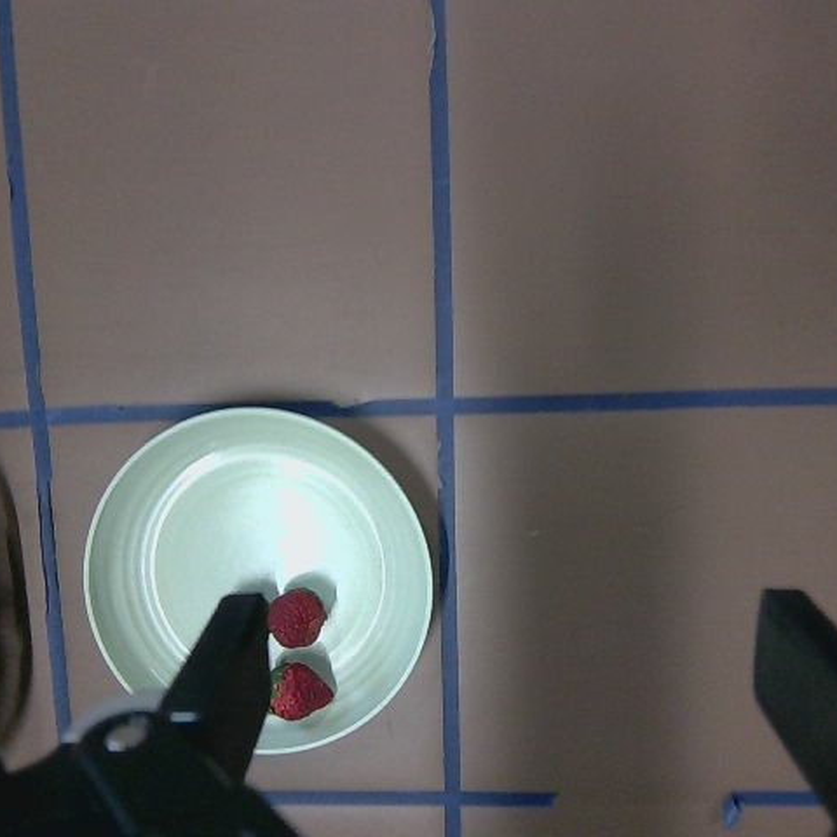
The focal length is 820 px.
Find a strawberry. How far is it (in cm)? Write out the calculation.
Position in the image: (300, 693)
Edge pixels: (301, 665), (301, 717)
Apparent size = 717 - 665 = 52 px
True size ≈ 2.8 cm
Depth = focal length * true size / apparent size = 820 * 2.8 / 52 = 44.2 cm
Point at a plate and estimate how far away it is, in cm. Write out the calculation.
Position in the image: (250, 497)
Edge pixels: (102, 497), (419, 651)
Apparent size = sqrt((419 - 102)^2 + (651 - 497)^2) = 352 px
True size ≈ 19.4 cm
Depth = focal length * true size / apparent size = 820 * 19.4 / 352 = 45.2 cm
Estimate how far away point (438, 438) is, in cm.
45.7
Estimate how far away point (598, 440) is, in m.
0.452
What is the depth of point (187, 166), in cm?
44.4
